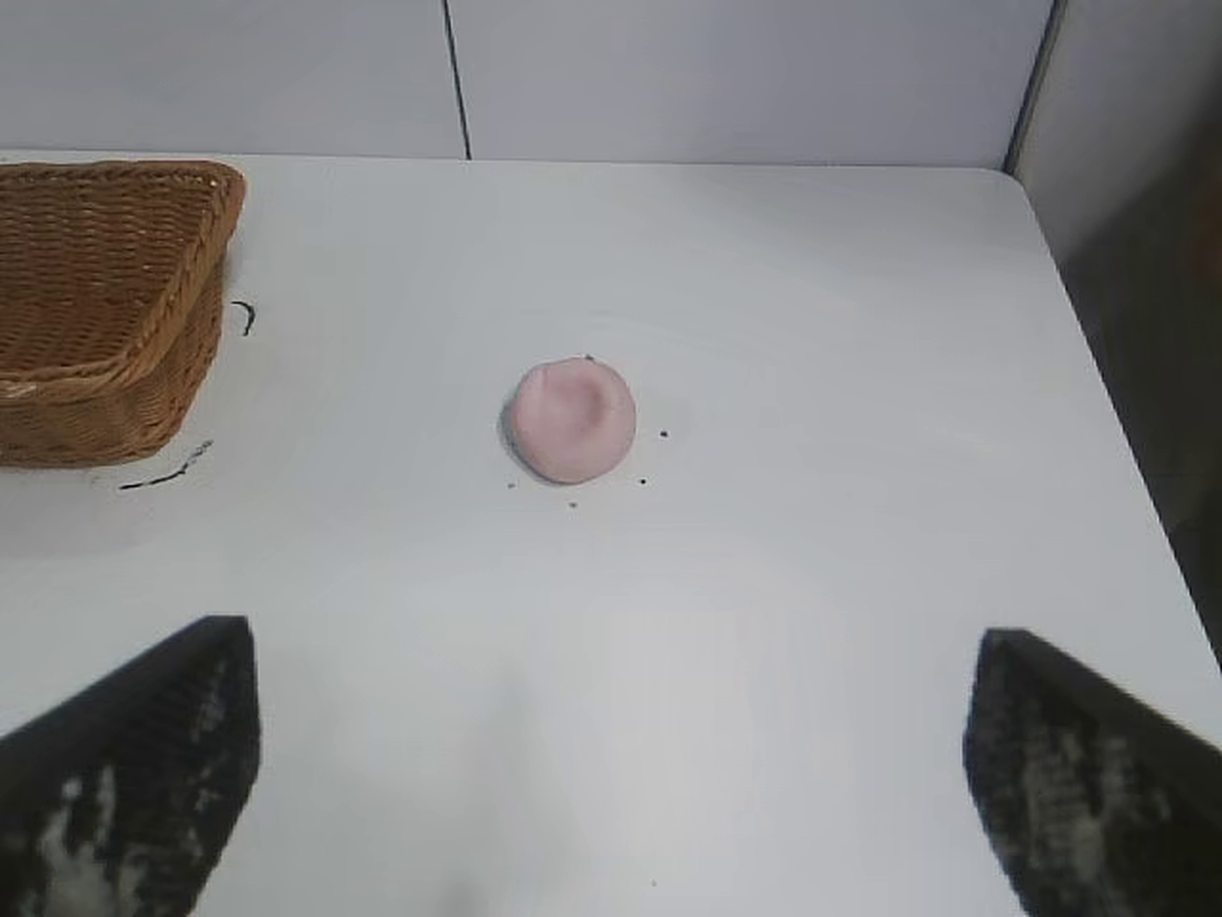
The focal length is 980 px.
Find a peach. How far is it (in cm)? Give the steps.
Position in the image: (568, 419)
Edges: (524, 467), (617, 374)
Span in the image = sqrt((617 - 524)^2 + (467 - 374)^2) = 132 px
Physical span ≈ 6.9 cm
Distance from the camera = focal length * physical span / span in the image = 980 * 6.9 / 132 = 51.2 cm
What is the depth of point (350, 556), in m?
0.45
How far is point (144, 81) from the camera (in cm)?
69.3
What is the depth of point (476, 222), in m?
0.66
